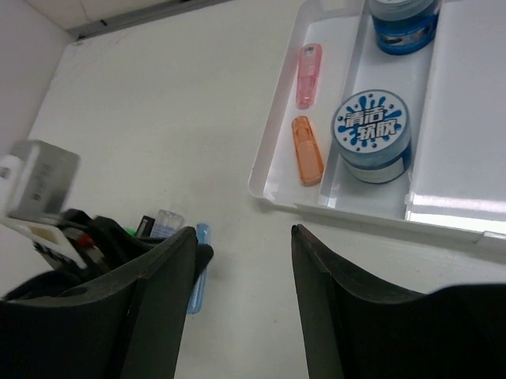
Question: Which side, left or right, should the arm veer to deliberately nudge the white tray located at (451, 197)?
Answer: right

Question: Which way must the camera pan, left or right, for the white tray located at (451, 197) to leave the frame without ever passing the middle?
Answer: left

